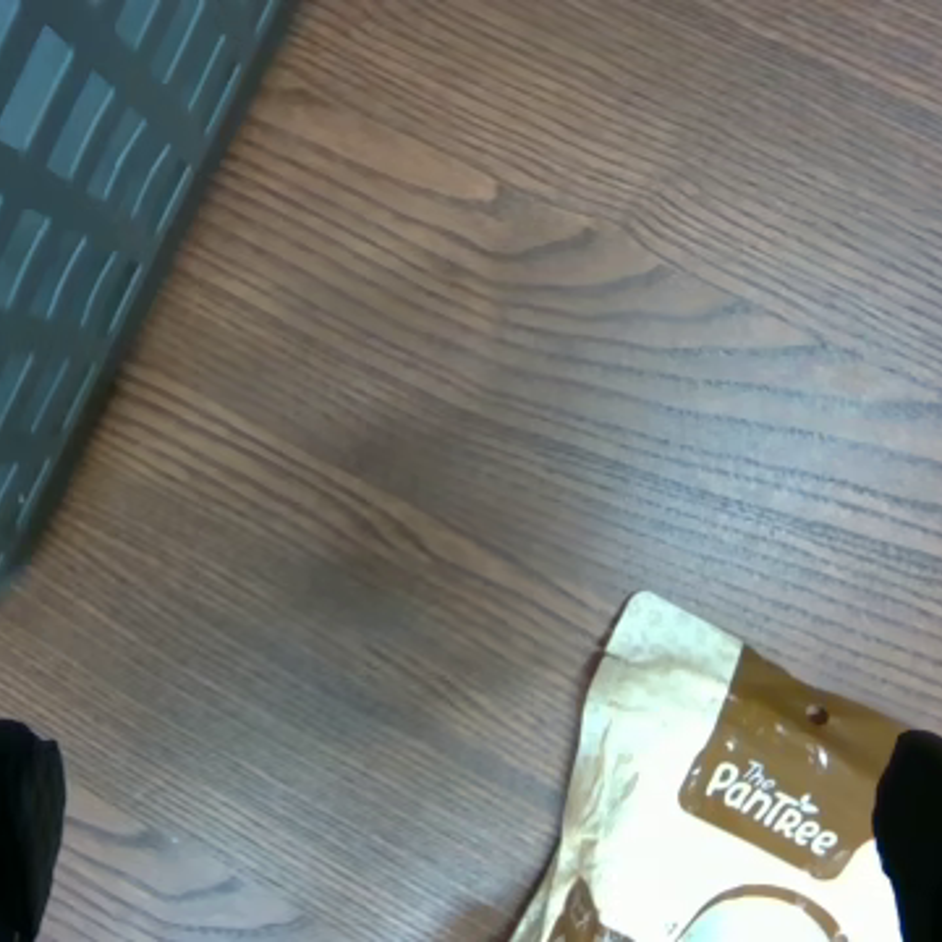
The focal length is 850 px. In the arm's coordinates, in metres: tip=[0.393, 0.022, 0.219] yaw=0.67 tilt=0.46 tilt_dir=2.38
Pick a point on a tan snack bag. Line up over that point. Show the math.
Tan snack bag: at (731, 760)
Where the gripper would land: (491, 565)
Error right in the image ≈ 0.084 m
Error up in the image ≈ -0.064 m
Image right, in the arm's axes = (cos(yaw), sin(yaw)) = (cos(0.67), sin(0.67)) = (0.784, 0.621)
Image up, in the arm's axes = (-sin(yaw), cos(yaw)) = (-0.621, 0.784)
Move = error right · image right + error up · image up = 0.084 · (0.784, 0.621) + (-0.064) · (-0.621, 0.784) = (0.106, 0.002) m
Goal = tip + move = (0.393, 0.022) + (0.106, 0.002) = (0.499, 0.024) m
Length of the move = √(0.106² + 0.002²) = 0.106 m
Lined up to begin with (within 0.02 m)? 0.106 ≥ 0.02, so no
